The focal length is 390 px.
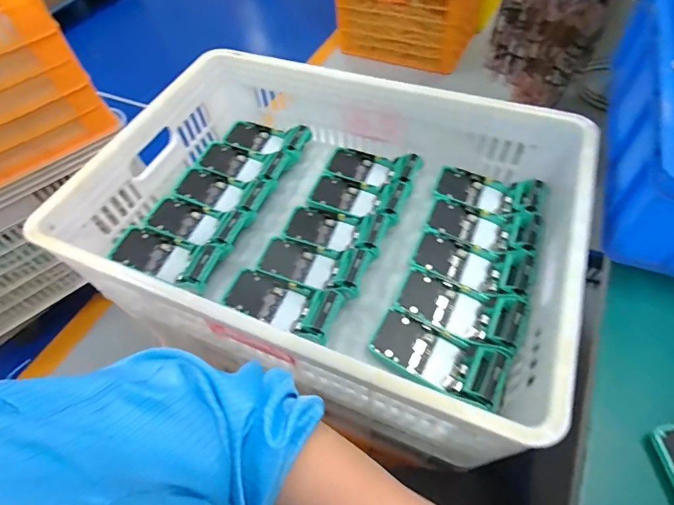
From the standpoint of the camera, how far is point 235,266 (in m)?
0.650

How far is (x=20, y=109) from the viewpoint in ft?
2.724

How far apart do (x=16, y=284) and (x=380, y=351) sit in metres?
1.093

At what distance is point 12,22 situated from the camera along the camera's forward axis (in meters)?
0.726

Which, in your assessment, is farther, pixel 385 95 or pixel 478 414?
pixel 385 95

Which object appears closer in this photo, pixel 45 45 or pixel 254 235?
pixel 254 235

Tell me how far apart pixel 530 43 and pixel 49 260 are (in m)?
1.619

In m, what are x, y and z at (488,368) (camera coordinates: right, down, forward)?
(0.187, 0.143, 0.478)

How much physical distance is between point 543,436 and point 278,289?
0.393m

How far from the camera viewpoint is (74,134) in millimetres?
934

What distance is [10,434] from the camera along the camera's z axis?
0.518 ft

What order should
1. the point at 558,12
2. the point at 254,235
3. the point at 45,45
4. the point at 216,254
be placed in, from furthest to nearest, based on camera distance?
the point at 558,12 → the point at 45,45 → the point at 254,235 → the point at 216,254

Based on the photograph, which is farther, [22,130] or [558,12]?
[558,12]

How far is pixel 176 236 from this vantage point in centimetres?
66.3

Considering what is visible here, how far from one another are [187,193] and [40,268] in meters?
0.681

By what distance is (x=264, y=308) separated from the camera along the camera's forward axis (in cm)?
58.6

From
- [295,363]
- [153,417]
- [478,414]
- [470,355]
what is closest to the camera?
[153,417]

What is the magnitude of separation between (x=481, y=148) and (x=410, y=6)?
1725 mm

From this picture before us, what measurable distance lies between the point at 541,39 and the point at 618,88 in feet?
2.527

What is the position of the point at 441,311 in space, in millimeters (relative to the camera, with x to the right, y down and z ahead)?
(150, 85, 558)

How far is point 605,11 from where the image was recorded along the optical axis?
117.5cm

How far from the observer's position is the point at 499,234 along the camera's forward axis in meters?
0.629

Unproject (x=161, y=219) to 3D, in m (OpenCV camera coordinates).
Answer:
(-0.311, -0.059, 0.685)
